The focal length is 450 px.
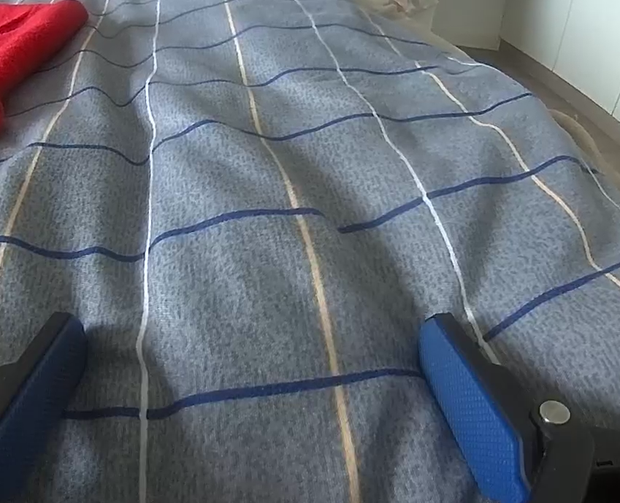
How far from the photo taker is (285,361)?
0.098 metres

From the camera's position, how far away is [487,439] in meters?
0.075

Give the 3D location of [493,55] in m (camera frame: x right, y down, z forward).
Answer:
(1.013, -1.004, 2.107)

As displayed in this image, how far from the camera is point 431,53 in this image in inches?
10.06

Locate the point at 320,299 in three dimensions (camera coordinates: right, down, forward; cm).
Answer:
(0.3, 1.2, 10.8)

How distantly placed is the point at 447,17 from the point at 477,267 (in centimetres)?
228.0

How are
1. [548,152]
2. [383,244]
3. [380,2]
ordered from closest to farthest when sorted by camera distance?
[383,244] → [548,152] → [380,2]

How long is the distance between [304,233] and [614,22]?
2.025 metres

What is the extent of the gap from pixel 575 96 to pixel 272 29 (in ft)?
6.674

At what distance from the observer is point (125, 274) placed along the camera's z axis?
0.383 feet

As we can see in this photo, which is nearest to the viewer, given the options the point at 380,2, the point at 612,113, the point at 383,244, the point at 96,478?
the point at 96,478

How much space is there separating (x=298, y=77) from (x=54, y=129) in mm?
114

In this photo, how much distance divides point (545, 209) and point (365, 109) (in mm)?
86

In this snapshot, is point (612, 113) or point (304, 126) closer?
point (304, 126)

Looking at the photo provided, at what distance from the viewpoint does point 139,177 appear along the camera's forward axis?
14.8cm

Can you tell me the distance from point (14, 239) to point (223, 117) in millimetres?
96

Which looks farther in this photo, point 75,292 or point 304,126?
point 304,126

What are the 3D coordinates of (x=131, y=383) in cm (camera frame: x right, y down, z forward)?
(-4.0, 3.2, 9.6)

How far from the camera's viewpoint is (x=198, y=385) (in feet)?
0.312

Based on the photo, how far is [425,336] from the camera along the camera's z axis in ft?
0.333

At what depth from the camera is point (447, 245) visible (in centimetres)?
12.3

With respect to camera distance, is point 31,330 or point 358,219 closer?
point 31,330

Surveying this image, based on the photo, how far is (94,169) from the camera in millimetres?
143
